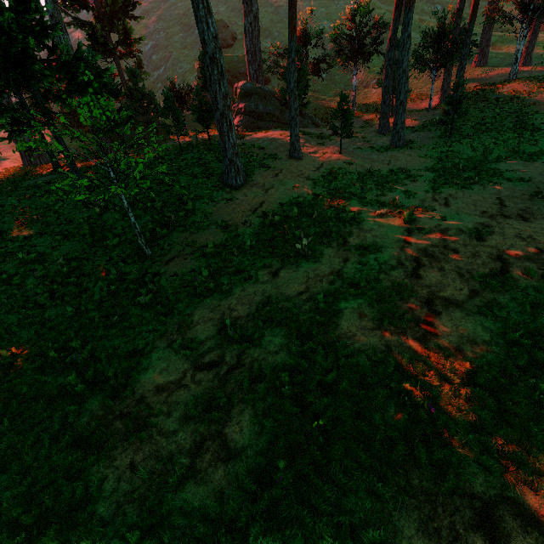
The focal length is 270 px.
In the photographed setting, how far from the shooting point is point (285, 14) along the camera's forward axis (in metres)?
46.2

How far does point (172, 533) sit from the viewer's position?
3855 mm

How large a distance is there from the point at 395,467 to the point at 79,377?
6837 mm

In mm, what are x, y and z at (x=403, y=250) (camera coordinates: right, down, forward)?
(4372, -722, 9055)

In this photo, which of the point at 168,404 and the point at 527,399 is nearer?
the point at 527,399

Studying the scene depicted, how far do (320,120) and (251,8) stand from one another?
12.0m

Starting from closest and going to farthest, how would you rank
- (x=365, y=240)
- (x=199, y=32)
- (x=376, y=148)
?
(x=365, y=240) → (x=199, y=32) → (x=376, y=148)

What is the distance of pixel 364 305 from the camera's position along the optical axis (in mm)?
7102

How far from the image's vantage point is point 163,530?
3920 millimetres

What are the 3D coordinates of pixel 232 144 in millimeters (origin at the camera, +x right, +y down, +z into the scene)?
(-2029, -6566, 13961)

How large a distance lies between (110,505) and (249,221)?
32.4 ft

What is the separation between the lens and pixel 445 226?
992 centimetres

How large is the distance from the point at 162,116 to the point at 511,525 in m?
22.2

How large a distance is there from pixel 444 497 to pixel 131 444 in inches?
203

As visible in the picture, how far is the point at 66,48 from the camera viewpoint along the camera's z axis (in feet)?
40.8

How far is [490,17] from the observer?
2630 centimetres

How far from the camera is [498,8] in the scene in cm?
2556

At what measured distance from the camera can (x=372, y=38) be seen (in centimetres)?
2695

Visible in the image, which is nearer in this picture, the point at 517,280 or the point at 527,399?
the point at 527,399

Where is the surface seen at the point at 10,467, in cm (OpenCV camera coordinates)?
(-486, 365, 506)

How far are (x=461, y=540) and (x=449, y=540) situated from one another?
5.4 inches

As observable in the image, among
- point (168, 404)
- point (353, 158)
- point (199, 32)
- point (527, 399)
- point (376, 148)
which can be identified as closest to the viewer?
point (527, 399)

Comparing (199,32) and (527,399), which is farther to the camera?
(199,32)
